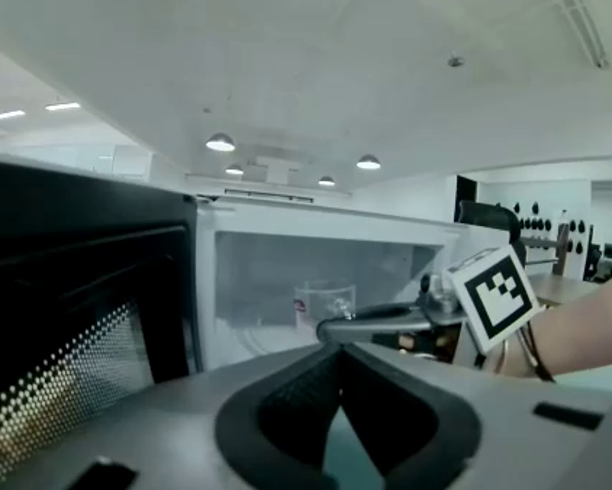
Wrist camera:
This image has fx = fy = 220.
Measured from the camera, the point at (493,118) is 2.4 m away.
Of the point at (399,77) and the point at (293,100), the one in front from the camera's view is the point at (399,77).
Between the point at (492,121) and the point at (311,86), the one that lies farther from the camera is the point at (311,86).
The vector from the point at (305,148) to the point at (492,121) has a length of 4.9 m.
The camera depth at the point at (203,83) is 3.3 m.
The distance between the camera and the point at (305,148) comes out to 6.1 m.
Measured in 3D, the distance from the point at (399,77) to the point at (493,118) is 1.7 m.
